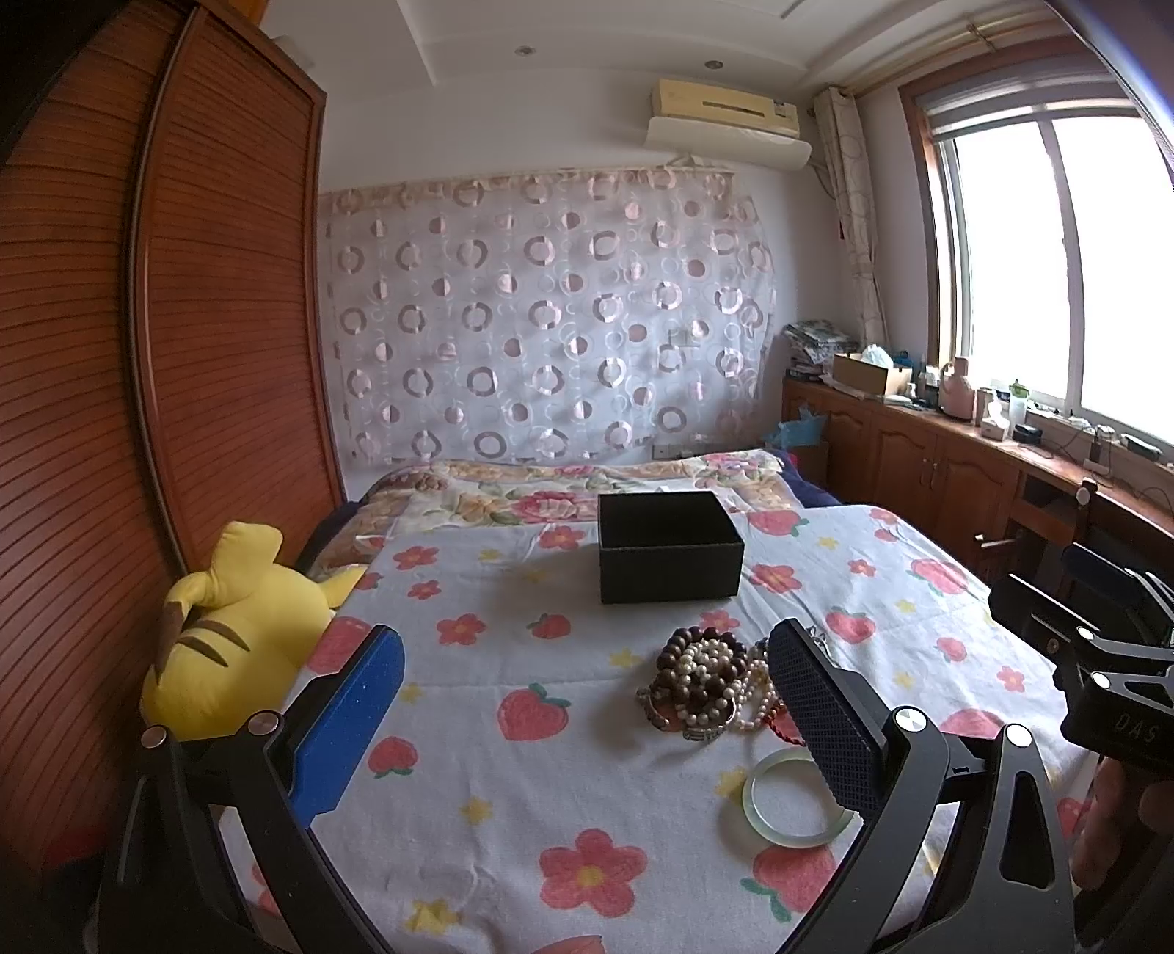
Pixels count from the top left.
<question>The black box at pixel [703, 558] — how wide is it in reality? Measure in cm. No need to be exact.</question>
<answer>12 centimetres</answer>
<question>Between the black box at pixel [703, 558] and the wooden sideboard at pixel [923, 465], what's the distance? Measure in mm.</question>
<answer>1472 millimetres</answer>
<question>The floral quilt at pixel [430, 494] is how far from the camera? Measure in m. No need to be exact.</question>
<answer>1.29 metres</answer>
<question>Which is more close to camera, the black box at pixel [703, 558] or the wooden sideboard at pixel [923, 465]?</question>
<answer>the black box</answer>
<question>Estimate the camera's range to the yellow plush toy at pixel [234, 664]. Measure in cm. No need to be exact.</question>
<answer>42 centimetres</answer>
